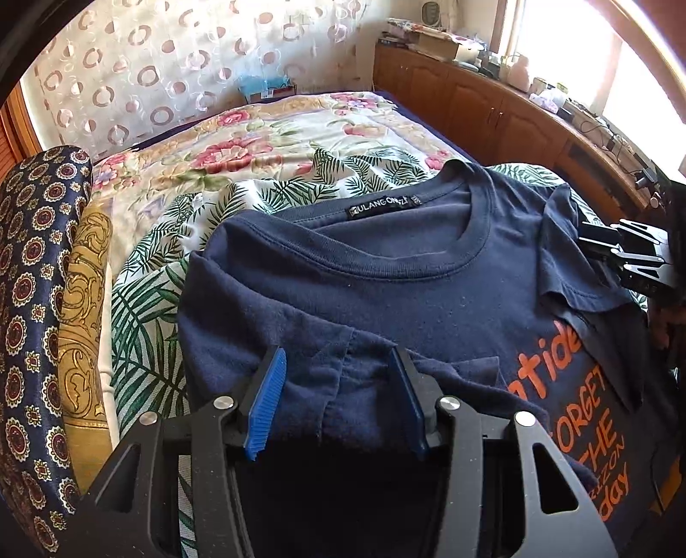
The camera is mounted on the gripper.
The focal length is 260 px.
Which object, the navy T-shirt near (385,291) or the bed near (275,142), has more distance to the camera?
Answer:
bed
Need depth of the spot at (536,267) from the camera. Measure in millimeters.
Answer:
163
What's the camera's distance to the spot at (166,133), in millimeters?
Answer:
781
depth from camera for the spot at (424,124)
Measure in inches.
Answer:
34.4
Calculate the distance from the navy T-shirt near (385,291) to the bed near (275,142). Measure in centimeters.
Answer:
73.9
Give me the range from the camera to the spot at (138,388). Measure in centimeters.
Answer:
10.7
